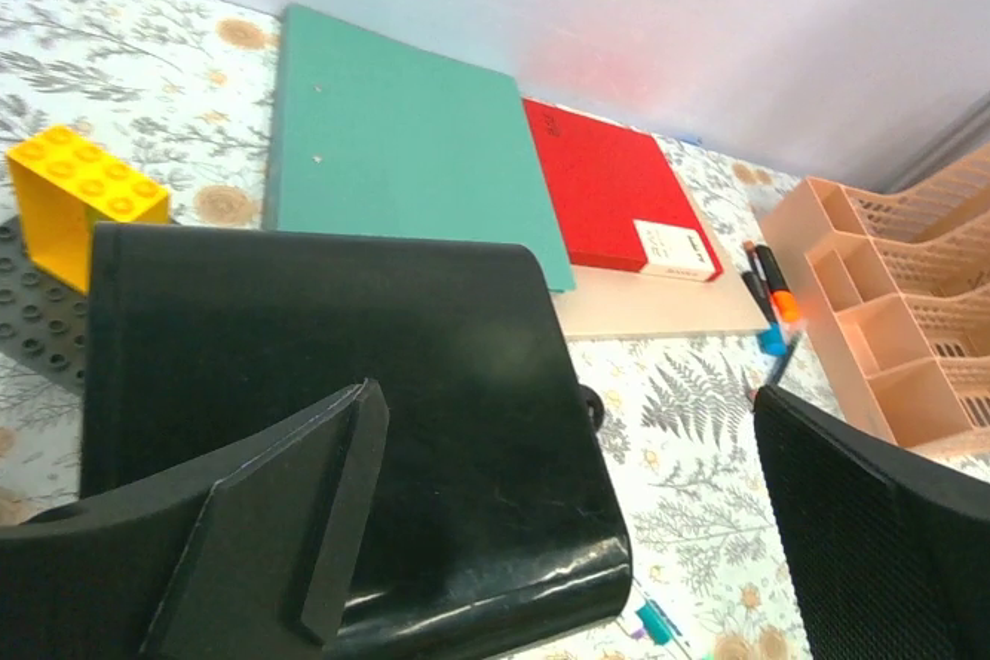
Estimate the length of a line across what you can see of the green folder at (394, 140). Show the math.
Physical span ~ 23.9 cm
Endpoints: (274, 114), (541, 172)
Span in the image = sqrt((541 - 274)**2 + (172 - 114)**2) = 273 px
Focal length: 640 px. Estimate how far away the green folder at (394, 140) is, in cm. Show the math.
Distance = focal length * physical span / span in the image = 640 * 23.9 / 273 = 56.0 cm
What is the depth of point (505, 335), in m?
0.296
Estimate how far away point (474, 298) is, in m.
0.299
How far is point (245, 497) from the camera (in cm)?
8.6
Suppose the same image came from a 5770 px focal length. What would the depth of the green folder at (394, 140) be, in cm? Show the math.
Distance = focal length * physical span / span in the image = 5770 * 23.9 / 273 = 505.1 cm
